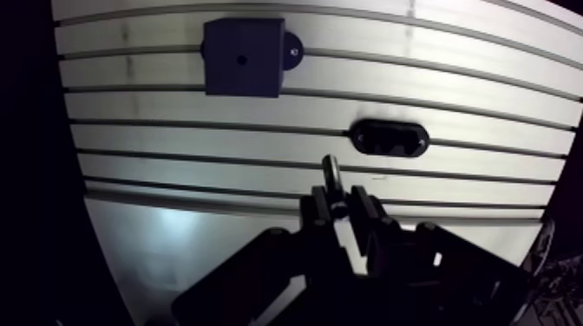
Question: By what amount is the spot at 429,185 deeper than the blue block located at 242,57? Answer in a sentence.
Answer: It's 0.129 meters deeper.

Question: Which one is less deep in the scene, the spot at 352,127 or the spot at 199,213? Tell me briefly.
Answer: The spot at 352,127, by the look of it.

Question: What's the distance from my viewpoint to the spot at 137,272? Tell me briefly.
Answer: Depth: 0.567 meters.

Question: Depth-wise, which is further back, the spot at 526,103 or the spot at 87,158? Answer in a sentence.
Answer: That would be the spot at 87,158.

